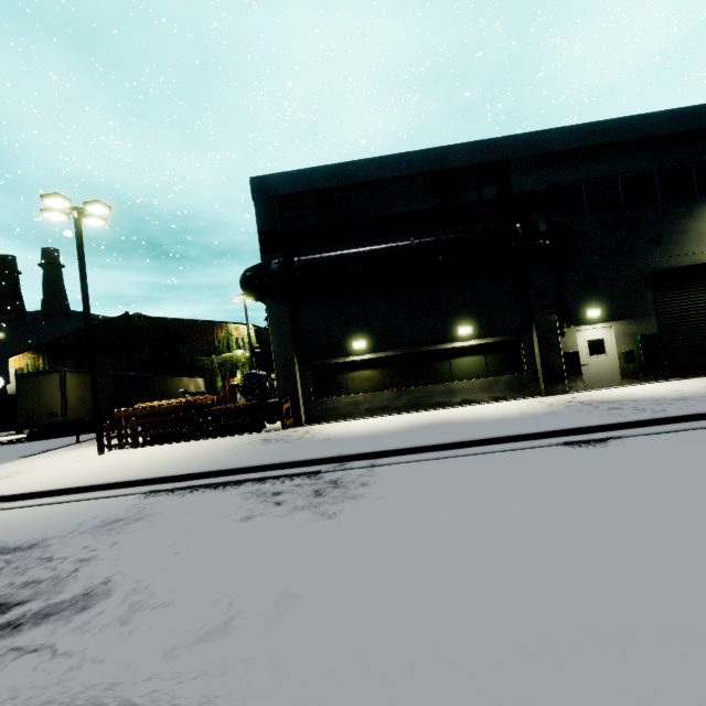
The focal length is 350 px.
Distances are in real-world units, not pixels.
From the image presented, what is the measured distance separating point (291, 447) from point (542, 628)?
26.9 feet

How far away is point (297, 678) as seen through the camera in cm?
278

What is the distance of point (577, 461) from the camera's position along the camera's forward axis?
22.4 feet

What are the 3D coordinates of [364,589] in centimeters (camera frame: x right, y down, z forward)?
(12, 253, 377)

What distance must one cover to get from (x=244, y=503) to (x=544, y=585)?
5.33 m

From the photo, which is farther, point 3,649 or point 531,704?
point 3,649

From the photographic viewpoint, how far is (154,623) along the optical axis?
3.67 meters

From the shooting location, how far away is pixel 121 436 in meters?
14.5

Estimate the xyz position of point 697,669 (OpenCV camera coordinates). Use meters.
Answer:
(2.37, 2.17, 2.43)

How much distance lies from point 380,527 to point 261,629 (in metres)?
2.19

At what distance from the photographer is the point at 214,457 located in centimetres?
1045

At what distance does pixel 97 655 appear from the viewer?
3.30m

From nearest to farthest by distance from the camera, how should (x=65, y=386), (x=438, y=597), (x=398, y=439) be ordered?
(x=438, y=597)
(x=398, y=439)
(x=65, y=386)

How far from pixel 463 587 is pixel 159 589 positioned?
3.59m

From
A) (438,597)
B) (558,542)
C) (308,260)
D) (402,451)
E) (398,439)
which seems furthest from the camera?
(308,260)

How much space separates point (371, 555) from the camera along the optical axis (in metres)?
4.43

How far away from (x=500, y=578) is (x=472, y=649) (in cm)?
101

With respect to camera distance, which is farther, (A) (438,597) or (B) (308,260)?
(B) (308,260)

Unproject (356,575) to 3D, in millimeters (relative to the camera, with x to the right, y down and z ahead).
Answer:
(44, 2551, 4051)

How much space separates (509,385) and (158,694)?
1451 centimetres

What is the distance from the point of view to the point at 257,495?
287 inches

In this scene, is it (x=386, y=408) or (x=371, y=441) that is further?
(x=386, y=408)

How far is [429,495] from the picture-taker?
608cm
